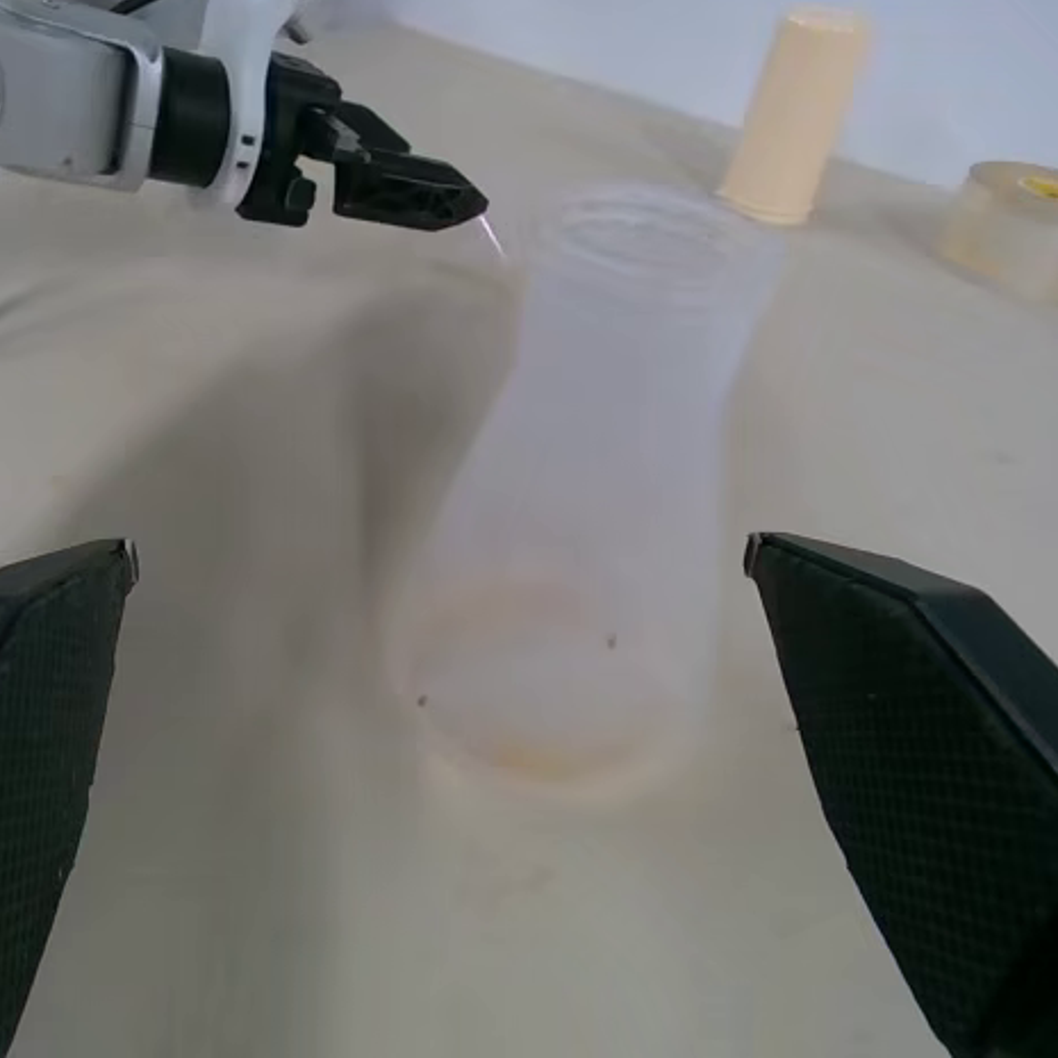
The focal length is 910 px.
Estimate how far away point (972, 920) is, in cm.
6.5
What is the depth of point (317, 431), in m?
0.333
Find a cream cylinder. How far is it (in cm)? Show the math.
Pixel: (817, 51)
Edges: (753, 97), (841, 129)
Span in pixels = sqrt((841 - 753)**2 + (129 - 97)**2) = 94 px
Physical span ~ 5.6 cm
Depth = focal length * physical span / span in pixels = 910 * 5.6 / 94 = 54.2 cm
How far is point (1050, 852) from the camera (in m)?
0.059
